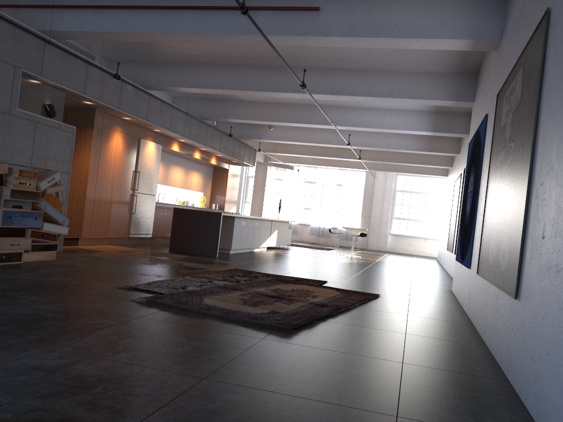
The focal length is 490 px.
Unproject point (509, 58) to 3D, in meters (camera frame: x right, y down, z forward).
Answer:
(2.22, -1.75, 5.22)

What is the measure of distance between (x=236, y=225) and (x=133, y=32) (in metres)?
5.49

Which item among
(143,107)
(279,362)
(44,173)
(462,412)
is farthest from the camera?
(143,107)

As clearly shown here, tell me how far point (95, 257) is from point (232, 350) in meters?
5.33

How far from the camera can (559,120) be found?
293cm

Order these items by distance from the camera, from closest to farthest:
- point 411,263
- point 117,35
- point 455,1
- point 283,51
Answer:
point 455,1 < point 117,35 < point 283,51 < point 411,263

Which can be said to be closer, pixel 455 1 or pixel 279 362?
pixel 279 362

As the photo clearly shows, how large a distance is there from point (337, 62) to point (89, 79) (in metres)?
4.43

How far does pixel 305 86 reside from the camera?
8.33 m

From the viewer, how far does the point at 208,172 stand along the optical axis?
16.1 metres

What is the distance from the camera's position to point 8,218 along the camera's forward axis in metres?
6.27

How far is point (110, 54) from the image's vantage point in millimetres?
10073

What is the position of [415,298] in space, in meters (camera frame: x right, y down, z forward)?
(1.72, 1.16, 7.36)

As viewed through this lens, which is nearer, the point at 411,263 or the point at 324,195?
the point at 411,263

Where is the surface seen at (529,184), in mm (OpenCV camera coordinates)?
(1655, -272, 3543)

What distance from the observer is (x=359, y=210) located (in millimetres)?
23486

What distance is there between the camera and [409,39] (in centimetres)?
632

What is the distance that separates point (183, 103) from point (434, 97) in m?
7.21

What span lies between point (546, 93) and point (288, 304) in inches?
130

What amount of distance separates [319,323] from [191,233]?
6484 millimetres

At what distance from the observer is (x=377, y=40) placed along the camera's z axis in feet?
21.2

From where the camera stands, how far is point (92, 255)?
26.8ft

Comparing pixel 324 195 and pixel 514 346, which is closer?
pixel 514 346
